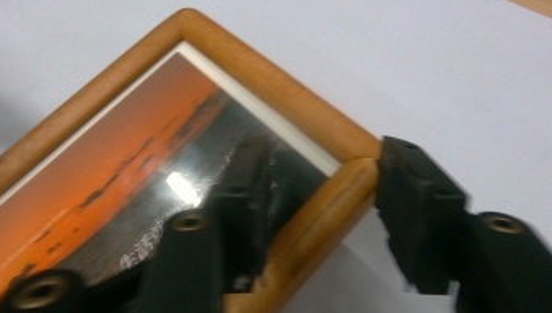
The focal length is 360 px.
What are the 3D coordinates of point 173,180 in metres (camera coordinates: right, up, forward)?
(-0.037, -0.008, 0.129)

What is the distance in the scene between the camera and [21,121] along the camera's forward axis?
206 millimetres

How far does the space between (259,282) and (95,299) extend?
0.037 metres

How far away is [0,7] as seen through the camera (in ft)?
0.894

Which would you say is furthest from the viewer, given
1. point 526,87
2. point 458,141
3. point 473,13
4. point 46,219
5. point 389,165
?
point 473,13

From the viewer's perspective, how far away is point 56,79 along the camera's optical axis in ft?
0.740

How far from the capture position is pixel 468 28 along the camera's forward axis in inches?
9.65

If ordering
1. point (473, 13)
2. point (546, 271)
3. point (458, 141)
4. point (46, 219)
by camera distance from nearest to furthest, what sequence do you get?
point (546, 271)
point (46, 219)
point (458, 141)
point (473, 13)

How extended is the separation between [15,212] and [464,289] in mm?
153

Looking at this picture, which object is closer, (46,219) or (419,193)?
(419,193)

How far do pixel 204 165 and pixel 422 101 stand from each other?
0.462 feet

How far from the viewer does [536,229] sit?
0.159 metres

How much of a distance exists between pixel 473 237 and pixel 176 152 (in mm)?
102

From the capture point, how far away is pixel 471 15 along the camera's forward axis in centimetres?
25.4

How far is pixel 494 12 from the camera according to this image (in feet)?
0.839

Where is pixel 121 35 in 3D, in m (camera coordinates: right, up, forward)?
(-0.108, 0.085, 0.249)

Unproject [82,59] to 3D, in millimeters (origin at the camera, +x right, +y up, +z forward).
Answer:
(-127, 64, 236)

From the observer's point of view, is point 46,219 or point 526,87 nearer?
point 46,219

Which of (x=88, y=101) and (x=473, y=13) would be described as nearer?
(x=88, y=101)

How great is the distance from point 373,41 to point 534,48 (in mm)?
109

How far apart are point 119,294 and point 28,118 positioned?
18.7cm

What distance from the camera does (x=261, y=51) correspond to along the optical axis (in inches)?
9.27

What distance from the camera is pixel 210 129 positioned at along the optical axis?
5.30 inches
